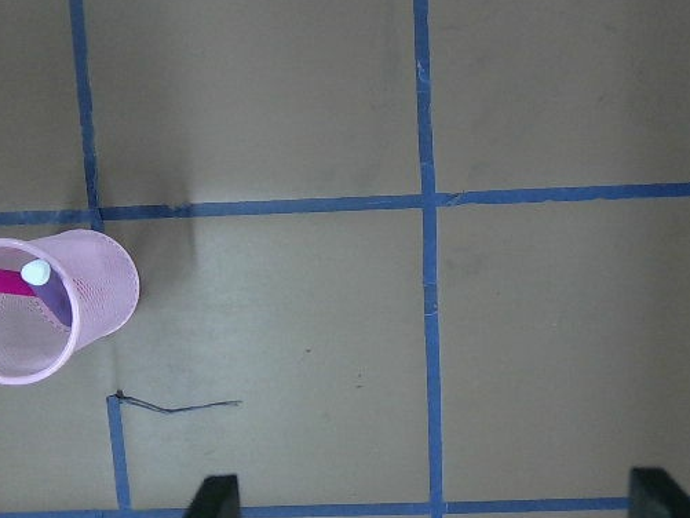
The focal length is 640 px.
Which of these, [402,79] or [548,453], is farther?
[548,453]

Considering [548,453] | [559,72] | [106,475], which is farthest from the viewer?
[106,475]

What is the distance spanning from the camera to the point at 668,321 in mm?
461

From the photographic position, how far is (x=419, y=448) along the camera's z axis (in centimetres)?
49.2

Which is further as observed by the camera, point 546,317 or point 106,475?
point 106,475

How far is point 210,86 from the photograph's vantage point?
465 millimetres

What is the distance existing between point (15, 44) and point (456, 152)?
0.326 m

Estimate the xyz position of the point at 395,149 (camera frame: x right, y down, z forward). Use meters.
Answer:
(0.037, -0.079, 0.460)

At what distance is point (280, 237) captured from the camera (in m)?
0.477

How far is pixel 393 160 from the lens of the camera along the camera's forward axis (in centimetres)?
46.1

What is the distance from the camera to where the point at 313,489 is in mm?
504

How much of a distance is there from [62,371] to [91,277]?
0.427ft

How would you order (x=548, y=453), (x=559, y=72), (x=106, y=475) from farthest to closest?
(x=106, y=475), (x=548, y=453), (x=559, y=72)

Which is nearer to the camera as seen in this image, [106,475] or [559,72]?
[559,72]

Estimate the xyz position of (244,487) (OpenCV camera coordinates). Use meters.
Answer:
(-0.078, 0.179, 0.509)

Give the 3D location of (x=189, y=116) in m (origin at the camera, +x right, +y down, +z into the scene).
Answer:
(-0.112, -0.103, 0.469)

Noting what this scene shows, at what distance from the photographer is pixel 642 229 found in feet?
1.486

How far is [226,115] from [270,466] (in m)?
0.269

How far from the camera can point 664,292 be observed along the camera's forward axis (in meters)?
0.458

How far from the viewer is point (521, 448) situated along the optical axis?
0.485m

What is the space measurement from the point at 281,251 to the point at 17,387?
0.235m

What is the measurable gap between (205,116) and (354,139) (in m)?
0.109

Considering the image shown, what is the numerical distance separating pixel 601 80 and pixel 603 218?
0.320ft
